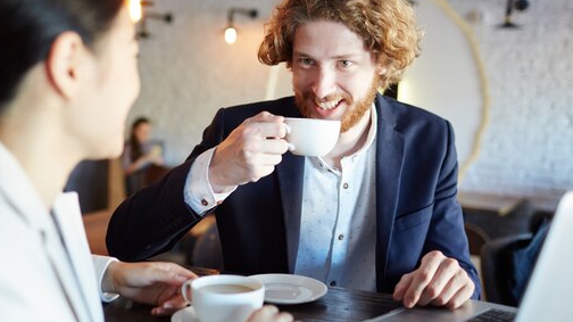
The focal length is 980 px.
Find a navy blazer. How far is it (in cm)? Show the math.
Position in the image: (281, 191)
Endpoints: (110, 222), (455, 188)
Size in the image = √((455 - 110)² + (222 - 188)²) = 347 px
Real size ≈ 67.6 cm
Depth = focal length × real size / size in the image = 980 × 67.6 / 347 = 190.9 cm
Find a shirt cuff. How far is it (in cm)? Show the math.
Position in the image: (201, 186)
Endpoints: (201, 154), (202, 214)
Size in the image = √((202 - 201)² + (214 - 154)²) = 60 px
Real size ≈ 10.7 cm
Depth = focal length × real size / size in the image = 980 × 10.7 / 60 = 174.8 cm
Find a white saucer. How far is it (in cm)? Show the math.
Position in the image: (291, 288)
Endpoints: (250, 277), (326, 291)
Size in the image = √((326 - 250)² + (291 - 277)²) = 77 px
Real size ≈ 12.3 cm
Depth = focal length × real size / size in the image = 980 × 12.3 / 77 = 156.5 cm
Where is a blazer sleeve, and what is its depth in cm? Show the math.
Position in the image: (451, 215)
Endpoints: (447, 122), (472, 297)
Size in the image = √((472 - 447)² + (297 - 122)²) = 177 px
Real size ≈ 34.5 cm
Depth = focal length × real size / size in the image = 980 × 34.5 / 177 = 191.0 cm
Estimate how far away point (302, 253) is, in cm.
192.4
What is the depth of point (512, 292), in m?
2.350
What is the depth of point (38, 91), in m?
1.226
